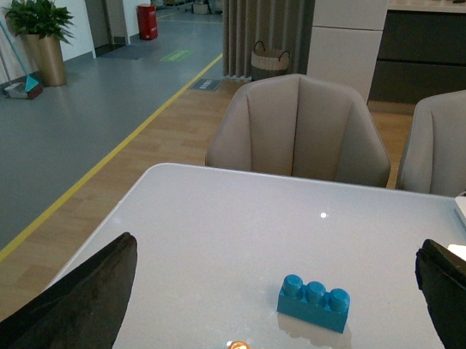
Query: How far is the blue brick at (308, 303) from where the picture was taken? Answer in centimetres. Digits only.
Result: 45.4
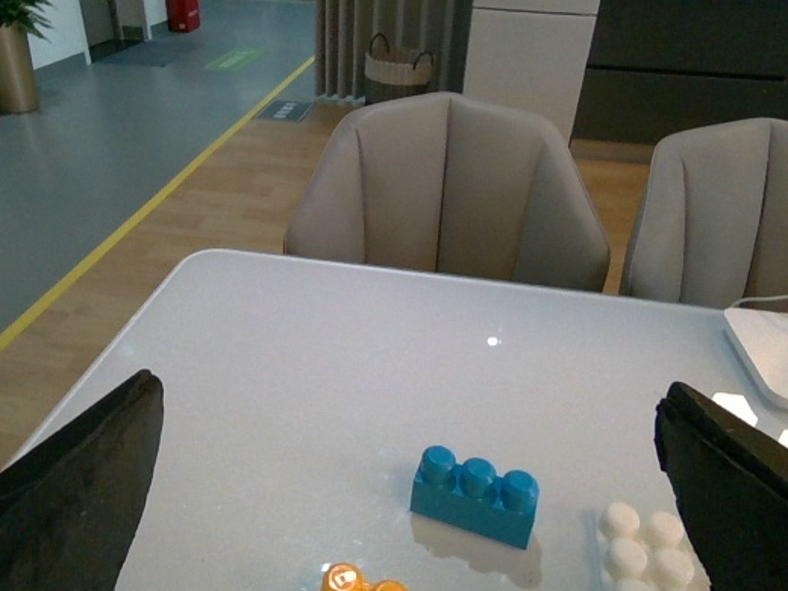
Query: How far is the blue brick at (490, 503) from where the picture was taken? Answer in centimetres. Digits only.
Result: 44.8
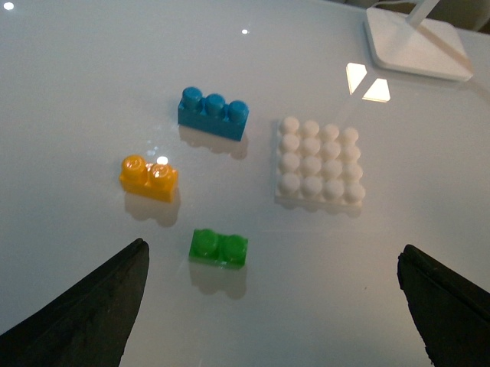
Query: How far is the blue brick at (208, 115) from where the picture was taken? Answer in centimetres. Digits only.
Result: 40.4
